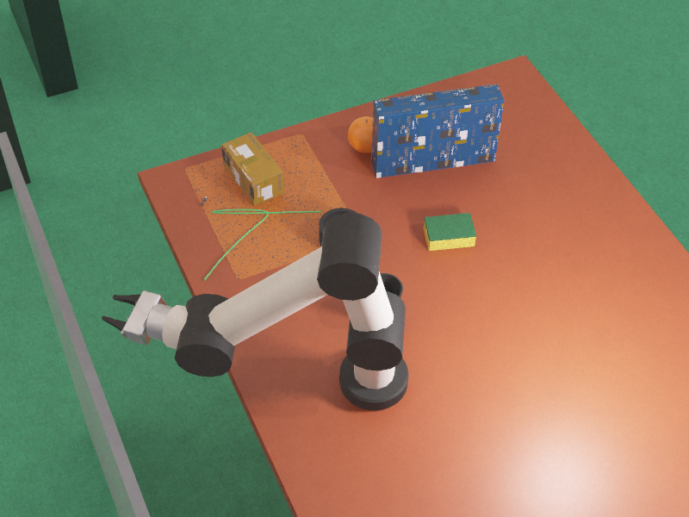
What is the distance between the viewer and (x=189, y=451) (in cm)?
314.0

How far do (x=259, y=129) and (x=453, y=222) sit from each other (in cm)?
165.1

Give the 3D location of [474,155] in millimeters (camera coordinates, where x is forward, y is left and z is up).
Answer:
(2548, -287, 228)

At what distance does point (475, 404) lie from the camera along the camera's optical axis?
2.172m

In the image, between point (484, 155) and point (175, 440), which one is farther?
point (175, 440)

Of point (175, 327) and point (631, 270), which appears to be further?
point (631, 270)

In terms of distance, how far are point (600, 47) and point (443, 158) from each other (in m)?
1.919

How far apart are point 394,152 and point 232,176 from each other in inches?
14.08

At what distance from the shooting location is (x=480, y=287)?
7.711 ft

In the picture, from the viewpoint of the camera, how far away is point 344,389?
2.162 m

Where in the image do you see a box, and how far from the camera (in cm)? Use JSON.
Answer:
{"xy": [436, 130], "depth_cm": 246.3}

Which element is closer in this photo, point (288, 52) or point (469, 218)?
point (469, 218)

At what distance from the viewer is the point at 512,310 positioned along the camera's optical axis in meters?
2.313

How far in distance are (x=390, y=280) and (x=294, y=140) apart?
0.513m

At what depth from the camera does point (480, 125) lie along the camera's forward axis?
2478 millimetres

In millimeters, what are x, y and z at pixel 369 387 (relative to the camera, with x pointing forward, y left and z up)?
(2147, -46, -240)

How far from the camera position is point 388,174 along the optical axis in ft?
8.332

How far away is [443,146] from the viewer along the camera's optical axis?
2.505 meters
